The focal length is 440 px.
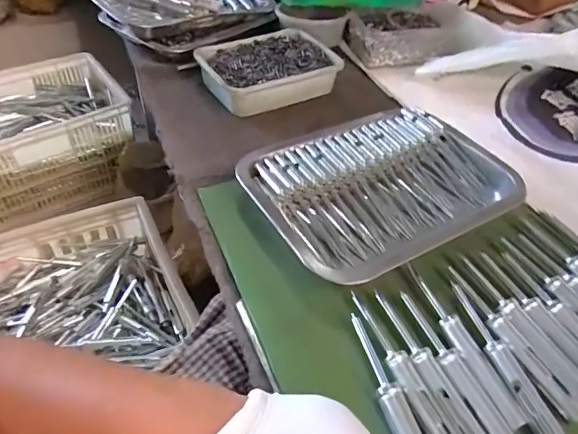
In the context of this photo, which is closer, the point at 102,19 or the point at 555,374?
the point at 555,374

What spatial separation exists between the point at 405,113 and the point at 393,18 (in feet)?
0.90

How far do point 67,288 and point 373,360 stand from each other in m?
0.62

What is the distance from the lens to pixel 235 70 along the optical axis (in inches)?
22.75

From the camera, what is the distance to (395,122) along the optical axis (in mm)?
512

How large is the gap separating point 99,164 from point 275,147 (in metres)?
0.84

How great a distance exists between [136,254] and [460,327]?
68.4 centimetres

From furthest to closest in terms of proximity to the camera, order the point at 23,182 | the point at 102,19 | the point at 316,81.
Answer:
the point at 23,182 → the point at 102,19 → the point at 316,81

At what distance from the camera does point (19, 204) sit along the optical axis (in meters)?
1.07

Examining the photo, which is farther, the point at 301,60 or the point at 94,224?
the point at 94,224

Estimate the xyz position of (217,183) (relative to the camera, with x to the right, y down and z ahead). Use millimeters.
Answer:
(-77, -36, 478)

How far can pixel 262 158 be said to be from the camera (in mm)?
457

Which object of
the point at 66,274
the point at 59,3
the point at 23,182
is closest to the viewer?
the point at 66,274

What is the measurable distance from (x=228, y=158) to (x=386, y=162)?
0.568 feet

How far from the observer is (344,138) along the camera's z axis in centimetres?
49.2

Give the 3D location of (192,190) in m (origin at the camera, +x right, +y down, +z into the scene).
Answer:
(-0.103, -0.028, 0.472)

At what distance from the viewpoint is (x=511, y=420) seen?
0.31m

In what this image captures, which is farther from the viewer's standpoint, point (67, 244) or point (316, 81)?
point (67, 244)

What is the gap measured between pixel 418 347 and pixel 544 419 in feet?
0.31

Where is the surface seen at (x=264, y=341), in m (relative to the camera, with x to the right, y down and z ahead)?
(-0.020, 0.103, 0.366)

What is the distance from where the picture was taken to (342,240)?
0.42m

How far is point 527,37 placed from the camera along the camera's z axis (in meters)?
0.55

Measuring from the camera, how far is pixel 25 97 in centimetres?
117.1
